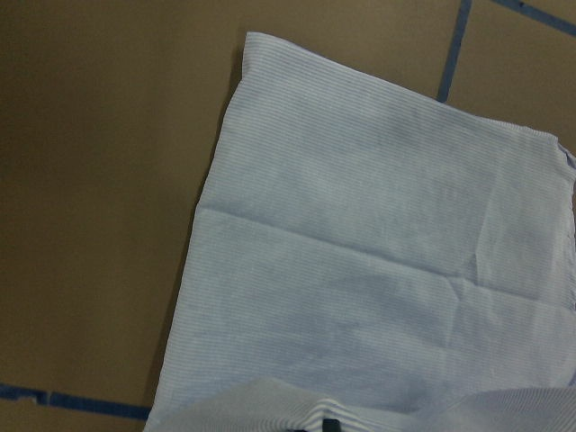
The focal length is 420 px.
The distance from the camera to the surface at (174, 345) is 30.4 centimeters.
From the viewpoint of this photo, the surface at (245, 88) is 31.1 centimeters away.
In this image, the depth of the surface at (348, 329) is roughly 33.0 centimeters.
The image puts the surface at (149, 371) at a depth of 31.6 centimeters.
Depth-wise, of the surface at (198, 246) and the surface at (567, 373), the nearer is the surface at (198, 246).
